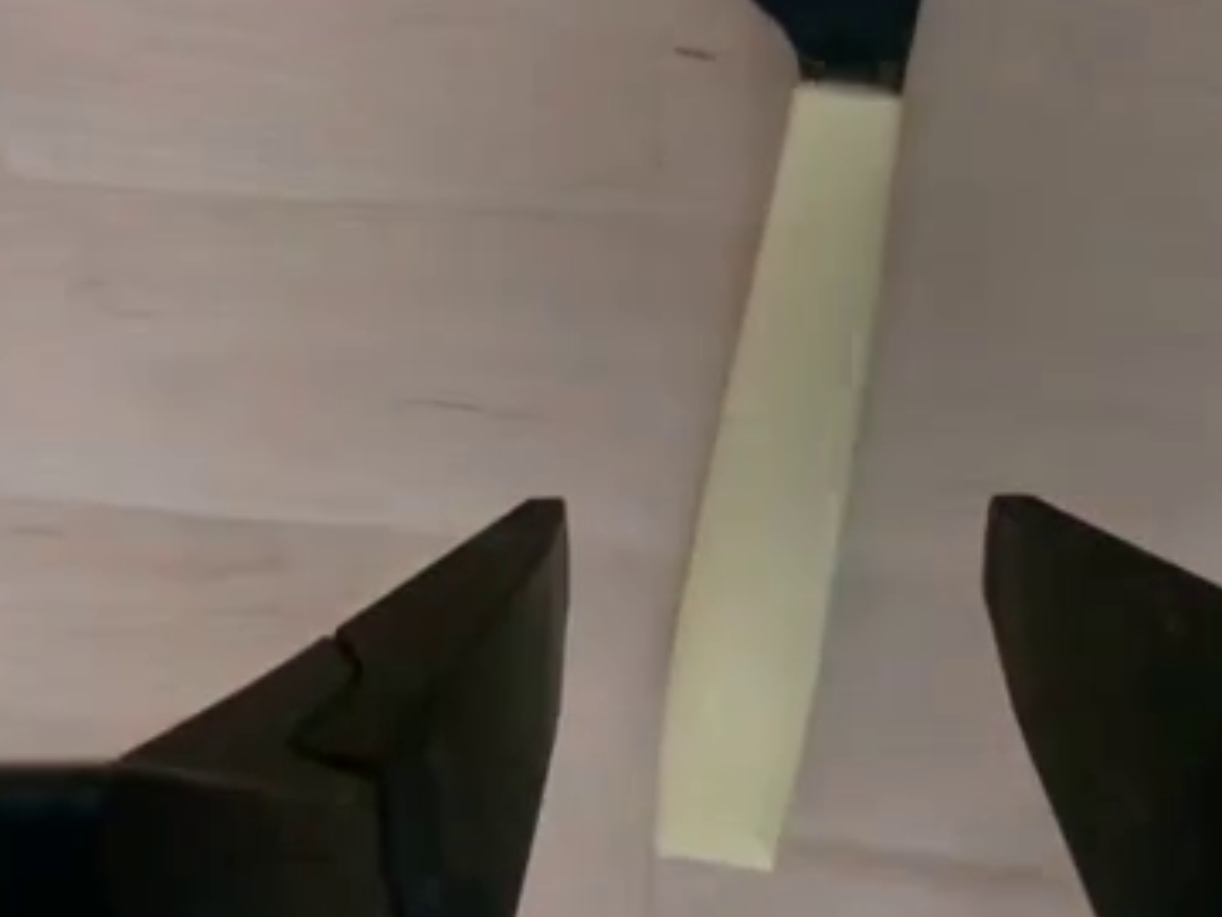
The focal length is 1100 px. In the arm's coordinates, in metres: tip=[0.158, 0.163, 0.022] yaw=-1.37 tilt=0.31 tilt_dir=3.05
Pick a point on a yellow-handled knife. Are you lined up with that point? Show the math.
Yellow-handled knife: pixel (789, 453)
Spot straight below the gripper: (778, 384)
Gap right in the image ≈ 0.002 m
Gap up in the image ≈ -0.011 m
Image right, in the arm's axes = (cos(yaw), sin(yaw)) = (cos(-1.37), sin(-1.37)) = (0.199, -0.980)
Image up, in the arm's axes = (-sin(yaw), cos(yaw)) = (0.980, 0.199)
Move = gap right * image right + gap up * image up = 0.002 * (0.199, -0.980) + (-0.011) * (0.980, 0.199) = (-0.010, -0.004) m
Goal = tip + move = (0.158, 0.163) + (-0.010, -0.004) = (0.148, 0.159) m
Distance to move = sqrt((-0.010)^2 + (-0.004)^2) = 0.011 m
Lined up (within 0.02 m)? 0.011 < 0.02, so yes
